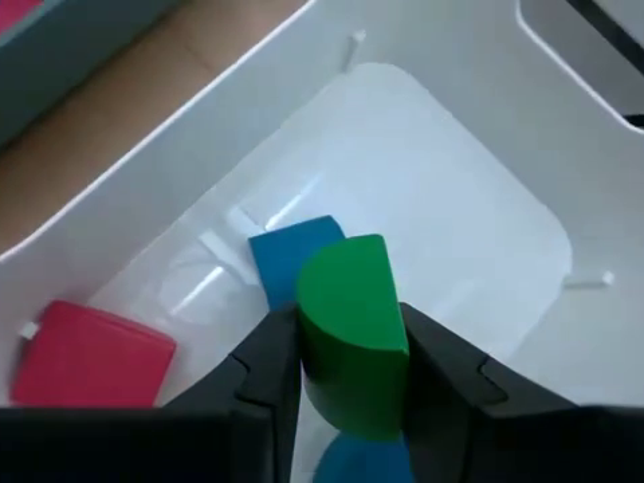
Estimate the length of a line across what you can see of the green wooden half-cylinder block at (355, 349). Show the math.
True size ≈ 4.4 cm
Opposite edges: (340, 239), (368, 439)
Apparent size = √((368 - 340)² + (439 - 239)²) = 202 px
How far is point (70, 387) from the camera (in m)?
0.123
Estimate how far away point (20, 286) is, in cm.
10.7
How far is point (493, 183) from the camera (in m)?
0.169
